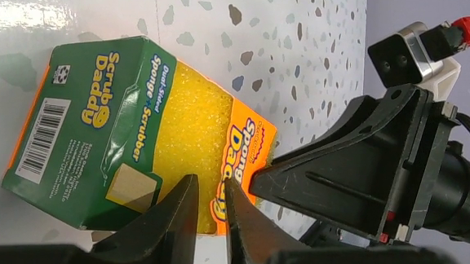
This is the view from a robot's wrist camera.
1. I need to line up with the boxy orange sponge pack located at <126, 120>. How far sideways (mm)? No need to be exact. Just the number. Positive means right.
-28
